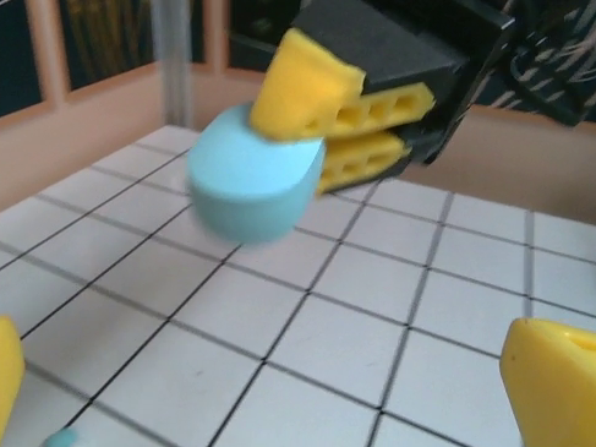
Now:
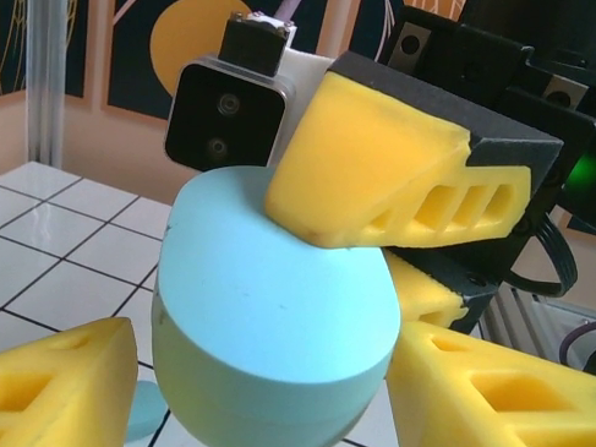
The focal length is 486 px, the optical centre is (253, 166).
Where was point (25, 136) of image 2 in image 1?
[160, 103]
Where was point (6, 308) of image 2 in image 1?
[155, 235]
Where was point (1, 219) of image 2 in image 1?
[146, 170]
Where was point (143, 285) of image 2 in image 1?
hidden
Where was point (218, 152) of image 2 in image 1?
moved
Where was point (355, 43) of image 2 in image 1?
out of view
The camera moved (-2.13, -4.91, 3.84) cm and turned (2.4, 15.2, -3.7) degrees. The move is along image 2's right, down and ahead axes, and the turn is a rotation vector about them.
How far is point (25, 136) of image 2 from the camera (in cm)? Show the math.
Match in image 1: (160, 103)
Lens distortion: small
Corrected for the turn = (160, 103) rotated by (-2.4, -15.2, 3.7) degrees = (21, 108)
Disparity in y = 108 - 136 = -28 px
Pixels from centre = 108 - 166 = -58 px
Depth = (focal length × move down - pixels from centre × move ahead) / disparity = (486 × (-4.91) - (-58) × 3.84) / (-28) = (-2386.26 - (-222.72)) / (-28) = -2163.54 / (-28) = 77.3 cm
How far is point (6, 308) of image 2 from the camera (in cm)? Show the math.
Match in image 1: (155, 235)
Lens distortion: small
Corrected for the turn = (155, 235) rotated by (-2.4, -15.2, 3.7) degrees = (3, 252)
Disparity in y = 252 - 308 = -56 px
Pixels from centre = 252 - 166 = 86 px
Depth = (focal length × move down - pixels from centre × move ahead) / disparity = (486 × (-4.91) - 86 × 3.84) / (-56) = (-2386.26 - 330.24) / (-56) = -2716.5 / (-56) = 48.5 cm
